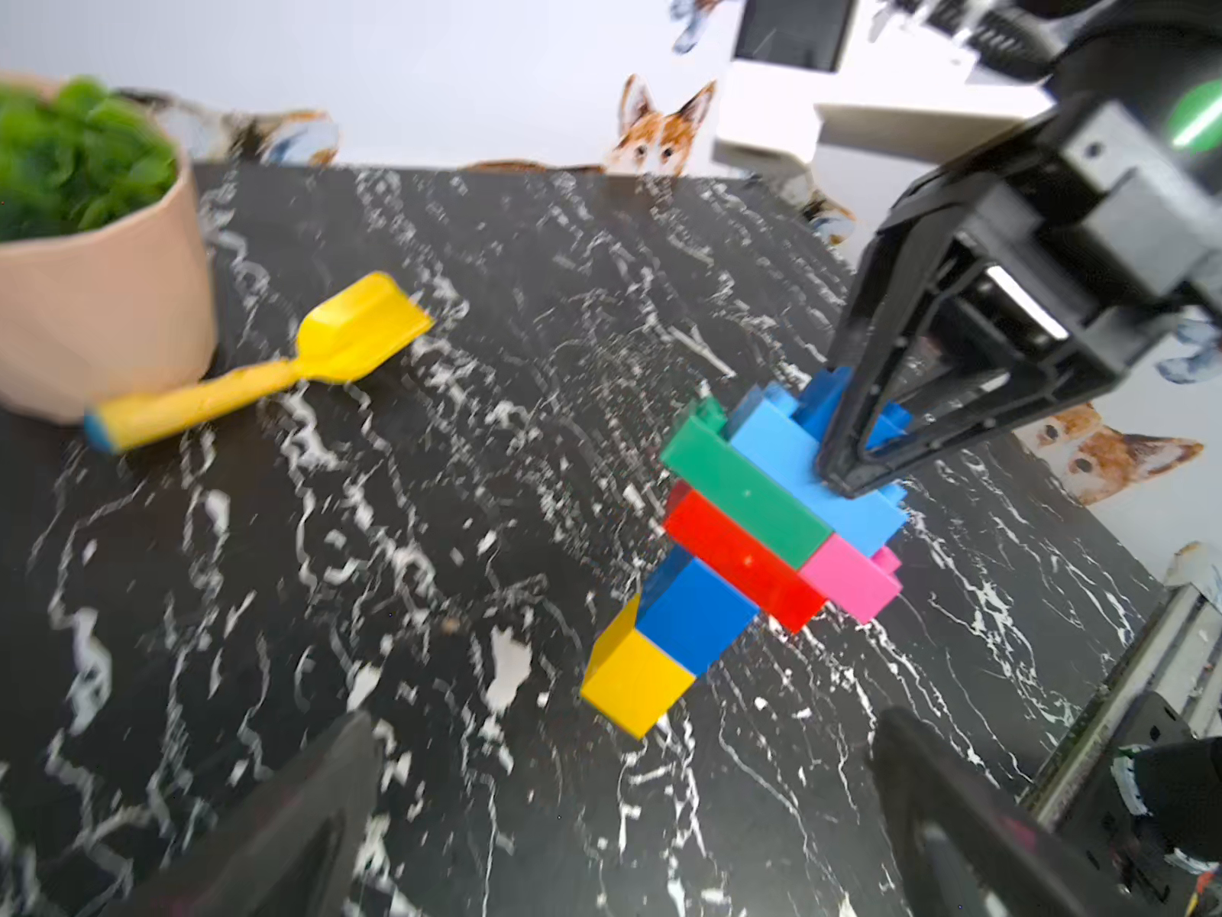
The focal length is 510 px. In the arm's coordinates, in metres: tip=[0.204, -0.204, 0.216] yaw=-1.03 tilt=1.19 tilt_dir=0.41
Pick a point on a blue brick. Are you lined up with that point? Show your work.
Blue brick: at (695, 611)
Spot straight below the gripper: (489, 842)
Offset right in the picture ≈ 0.051 m
Offset up in the picture ≈ 0.060 m
Picture right, in the arm's axes = (cos(yaw), sin(yaw)) = (cos(-1.03), sin(-1.03)) = (0.515, -0.857)
Picture up, in the arm's axes = (-sin(yaw), cos(yaw)) = (0.857, 0.515)
Move = offset right * picture right + offset up * picture up = 0.051 * (0.515, -0.857) + 0.060 * (0.857, 0.515) = (0.078, -0.013) m
Goal = tip + move = (0.204, -0.204) + (0.078, -0.013) = (0.282, -0.217) m
Length of the move = sqrt(0.078^2 + (-0.013)^2) = 0.079 m
Lined up (within 0.02 m)? 0.079 >= 0.02, so no
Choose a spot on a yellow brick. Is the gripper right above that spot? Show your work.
Yellow brick: at (634, 683)
Spot straight below the gripper: (489, 842)
Offset right in the picture ≈ 0.040 m
Offset up in the picture ≈ 0.046 m
Picture right, in the arm's axes = (cos(yaw), sin(yaw)) = (cos(-1.03), sin(-1.03)) = (0.515, -0.857)
Picture up, in the arm's axes = (-sin(yaw), cos(yaw)) = (0.857, 0.515)
Move = offset right * picture right + offset up * picture up = 0.040 * (0.515, -0.857) + 0.046 * (0.857, 0.515) = (0.060, -0.011) m
Goal = tip + move = (0.204, -0.204) + (0.060, -0.011) = (0.264, -0.215) m
Length of the move = sqrt(0.060^2 + (-0.011)^2) = 0.061 m
Lined up (within 0.02 m)? 0.061 >= 0.02, so no
